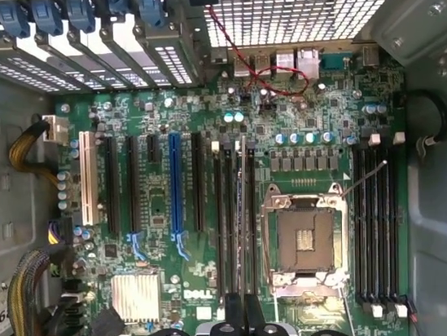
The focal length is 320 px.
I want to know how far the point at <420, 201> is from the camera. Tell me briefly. The z-distance from the camera to the point at <420, 201> is 10.8 in.
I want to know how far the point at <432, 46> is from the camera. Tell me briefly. The z-distance from the camera to the point at <432, 46> is 8.0 in.
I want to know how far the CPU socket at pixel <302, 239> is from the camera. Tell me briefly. The z-distance from the camera to the CPU socket at pixel <302, 239> is 11.5 in.
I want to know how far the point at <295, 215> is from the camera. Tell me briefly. The z-distance from the camera to the point at <295, 215> is 11.5 in.
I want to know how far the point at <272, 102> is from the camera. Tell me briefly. The z-distance from the camera to the point at <272, 102> is 11.6 in.
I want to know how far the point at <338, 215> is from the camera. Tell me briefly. The z-distance from the camera to the point at <338, 215> is 11.4 in.
